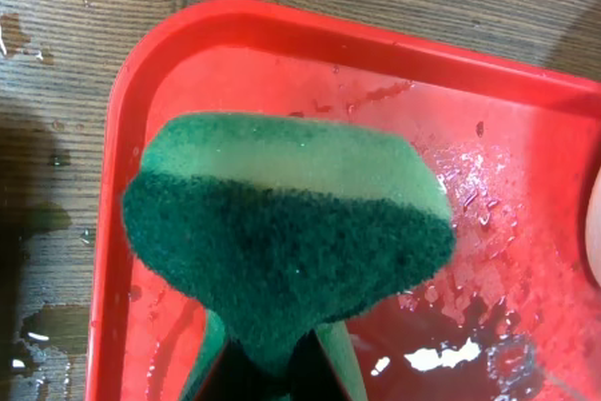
**In the wrist camera's frame, what's the left/right, up/down and forward/back translation from the red tray near (x=508, y=123) to the sponge near (x=289, y=209)? (Unit: centimeters)**
left 11.2, down 3.6, back 14.4

**Suppose the fingers open to 8 cm. Is the sponge too wide to slip between them?**
No.

